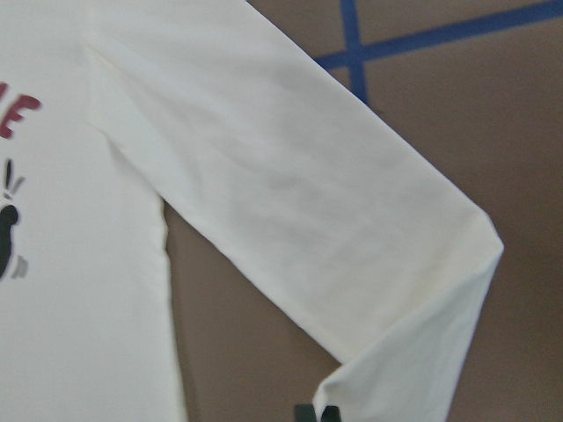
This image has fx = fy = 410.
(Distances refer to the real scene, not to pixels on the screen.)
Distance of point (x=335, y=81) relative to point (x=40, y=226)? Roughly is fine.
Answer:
28 centimetres
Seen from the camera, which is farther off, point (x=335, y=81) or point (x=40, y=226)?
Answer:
point (x=40, y=226)
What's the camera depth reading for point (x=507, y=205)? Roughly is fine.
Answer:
24 centimetres
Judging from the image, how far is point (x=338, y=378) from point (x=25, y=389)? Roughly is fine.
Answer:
32 centimetres
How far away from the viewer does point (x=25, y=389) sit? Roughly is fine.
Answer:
36 centimetres
